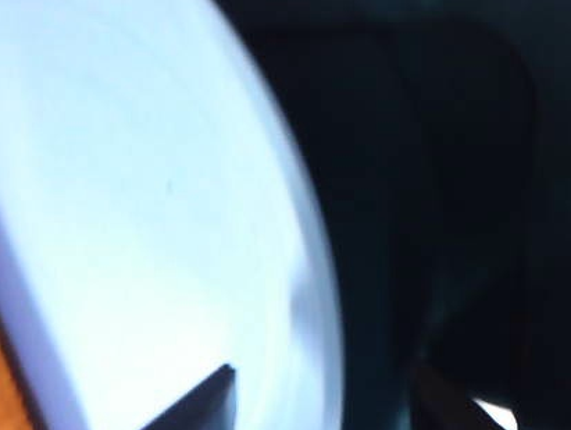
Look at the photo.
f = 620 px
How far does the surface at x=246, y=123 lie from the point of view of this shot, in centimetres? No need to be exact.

That's 14 cm.

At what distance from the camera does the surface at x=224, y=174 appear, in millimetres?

Somewhere near 141 mm.

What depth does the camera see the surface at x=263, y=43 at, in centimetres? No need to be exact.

About 13 cm from the camera.

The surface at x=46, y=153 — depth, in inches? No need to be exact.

7 in, roughly.

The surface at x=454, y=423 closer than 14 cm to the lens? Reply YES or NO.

YES

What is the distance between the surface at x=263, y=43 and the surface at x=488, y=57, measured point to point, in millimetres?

Somewhere around 47 mm.

